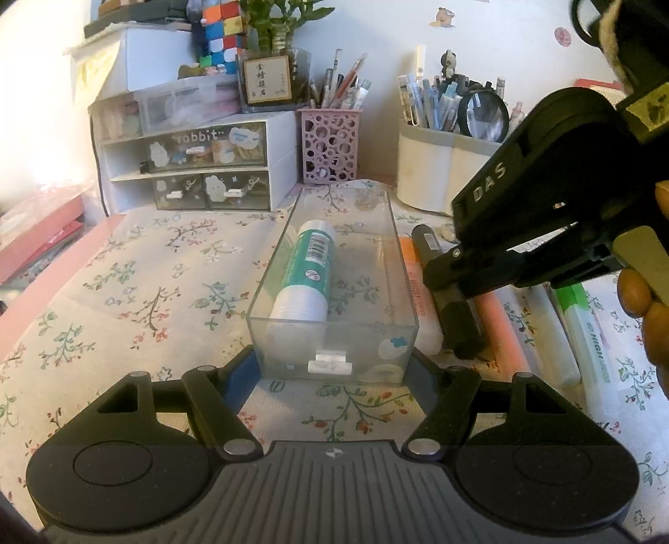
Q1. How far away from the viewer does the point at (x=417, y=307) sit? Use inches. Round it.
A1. Around 7 in

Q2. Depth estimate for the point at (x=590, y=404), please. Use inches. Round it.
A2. Around 5 in

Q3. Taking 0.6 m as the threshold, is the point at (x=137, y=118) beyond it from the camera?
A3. Nope

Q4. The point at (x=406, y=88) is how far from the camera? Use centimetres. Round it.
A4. Around 26 cm

